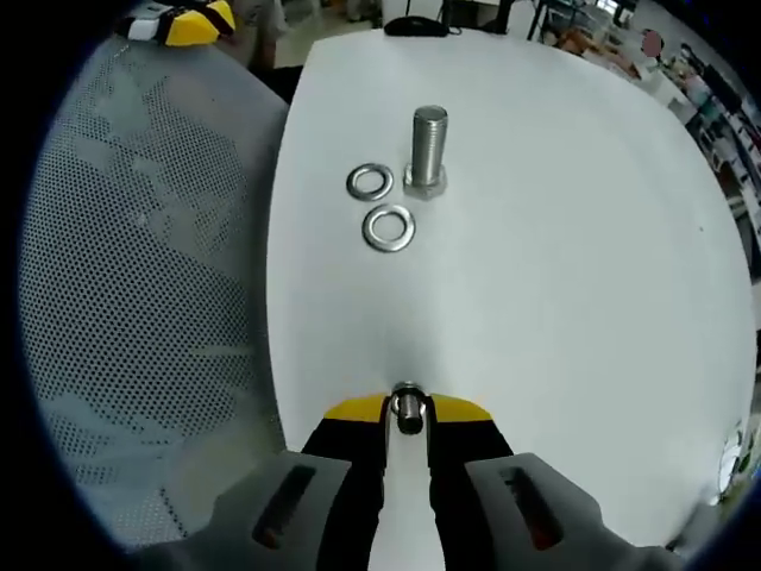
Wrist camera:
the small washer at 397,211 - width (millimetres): 35
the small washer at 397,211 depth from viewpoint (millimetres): 173
